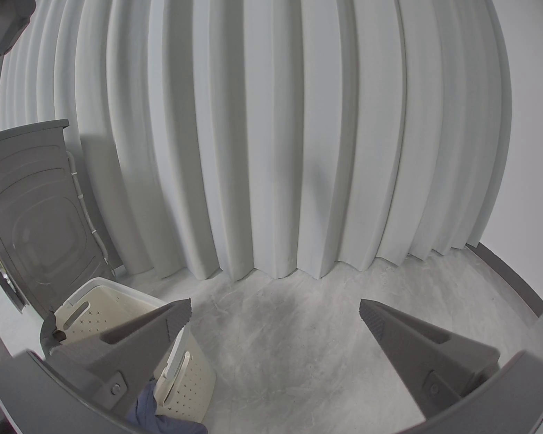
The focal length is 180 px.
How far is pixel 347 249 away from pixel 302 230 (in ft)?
0.899

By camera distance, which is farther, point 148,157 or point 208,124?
point 148,157

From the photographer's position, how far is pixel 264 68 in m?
0.479

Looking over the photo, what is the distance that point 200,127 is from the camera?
1.917 ft

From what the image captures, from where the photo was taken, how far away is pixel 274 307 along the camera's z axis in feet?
2.383

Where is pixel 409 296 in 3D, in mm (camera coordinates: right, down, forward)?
(652, 384, 687)

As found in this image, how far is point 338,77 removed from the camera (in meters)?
0.464

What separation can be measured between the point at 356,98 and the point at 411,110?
25.8 centimetres

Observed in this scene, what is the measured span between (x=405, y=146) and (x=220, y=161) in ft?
2.467

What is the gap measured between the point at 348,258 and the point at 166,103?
1.031 metres

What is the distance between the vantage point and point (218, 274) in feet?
2.947

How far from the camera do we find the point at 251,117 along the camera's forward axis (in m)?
0.586

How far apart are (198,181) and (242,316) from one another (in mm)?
577

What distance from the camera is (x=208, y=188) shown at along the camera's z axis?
0.684 meters

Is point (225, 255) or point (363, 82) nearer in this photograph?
point (363, 82)

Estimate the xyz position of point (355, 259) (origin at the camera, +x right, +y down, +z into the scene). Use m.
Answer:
(0.421, 0.218, 0.854)

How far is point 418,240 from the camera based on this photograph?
0.826 meters

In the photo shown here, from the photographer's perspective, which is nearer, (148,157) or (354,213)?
(148,157)

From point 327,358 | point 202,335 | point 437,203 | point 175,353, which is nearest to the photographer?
point 175,353

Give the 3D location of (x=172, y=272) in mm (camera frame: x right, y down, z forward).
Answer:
(-521, 294, 861)

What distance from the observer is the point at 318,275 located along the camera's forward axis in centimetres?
82.4

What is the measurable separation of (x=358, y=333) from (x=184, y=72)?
3.769 ft

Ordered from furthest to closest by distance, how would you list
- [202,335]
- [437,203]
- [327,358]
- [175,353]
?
[437,203] → [202,335] → [327,358] → [175,353]
